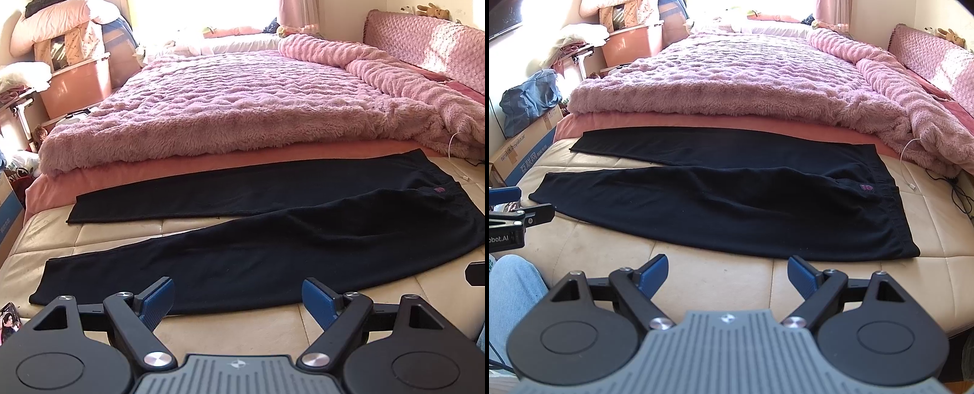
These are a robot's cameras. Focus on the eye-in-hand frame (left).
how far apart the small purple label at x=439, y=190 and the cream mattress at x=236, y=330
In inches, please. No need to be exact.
about 21 inches
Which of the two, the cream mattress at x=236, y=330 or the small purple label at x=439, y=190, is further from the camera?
the small purple label
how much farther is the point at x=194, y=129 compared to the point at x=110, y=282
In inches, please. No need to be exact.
about 10 inches
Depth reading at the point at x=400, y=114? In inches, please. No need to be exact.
about 26 inches
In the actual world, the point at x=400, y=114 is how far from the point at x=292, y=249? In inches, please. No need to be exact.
about 23 inches
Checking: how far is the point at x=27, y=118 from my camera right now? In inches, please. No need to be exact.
about 52 inches
